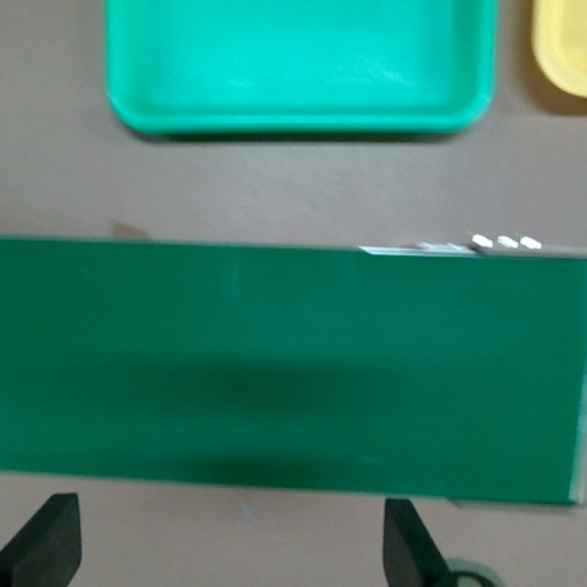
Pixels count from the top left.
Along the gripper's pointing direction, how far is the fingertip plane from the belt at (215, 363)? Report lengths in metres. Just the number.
0.149

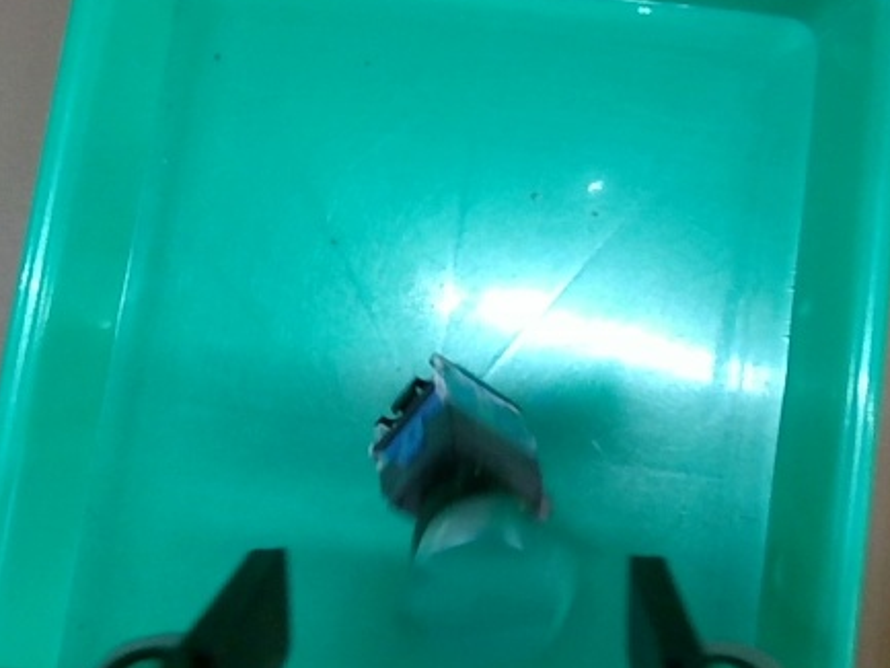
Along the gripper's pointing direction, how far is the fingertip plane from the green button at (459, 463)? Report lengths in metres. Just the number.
0.035

